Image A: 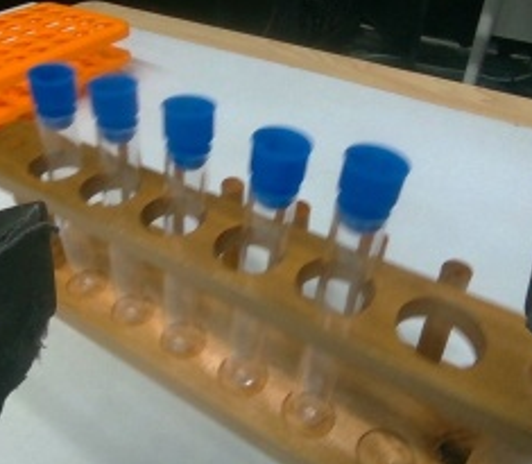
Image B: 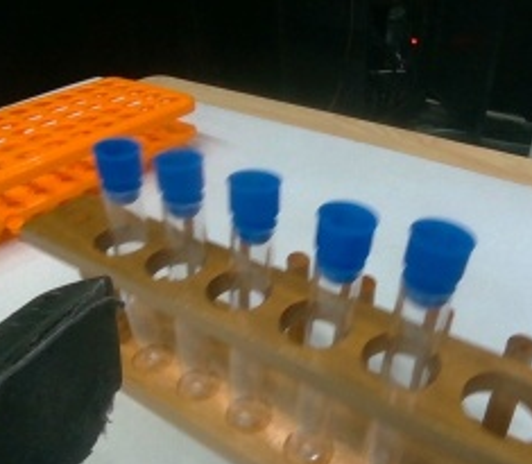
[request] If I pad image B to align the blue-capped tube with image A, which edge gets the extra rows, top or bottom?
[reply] bottom
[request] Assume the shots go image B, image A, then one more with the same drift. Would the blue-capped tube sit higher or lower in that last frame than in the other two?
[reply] higher
